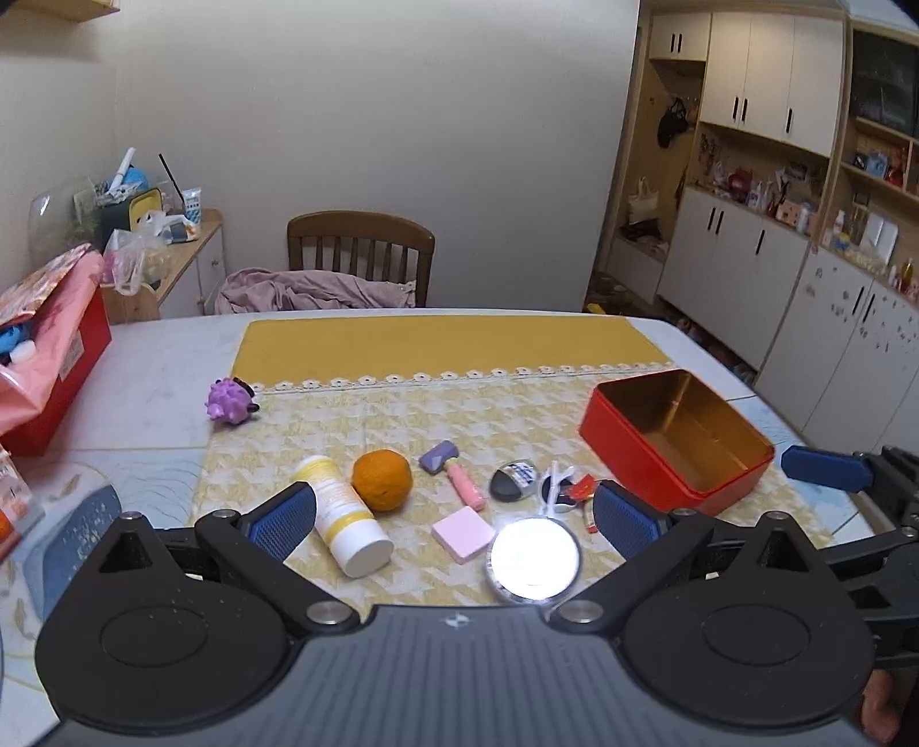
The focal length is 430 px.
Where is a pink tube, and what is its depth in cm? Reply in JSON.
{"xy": [467, 491], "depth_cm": 38.5}
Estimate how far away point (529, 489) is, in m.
0.40
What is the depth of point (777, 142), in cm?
155.3
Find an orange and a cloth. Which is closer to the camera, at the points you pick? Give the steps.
Orange: at (381, 478), depth ~ 34.6 cm
Cloth: at (247, 291), depth ~ 92.7 cm
Comparison: 34.6 < 92.7
Closer to the camera: orange
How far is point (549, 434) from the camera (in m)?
0.49
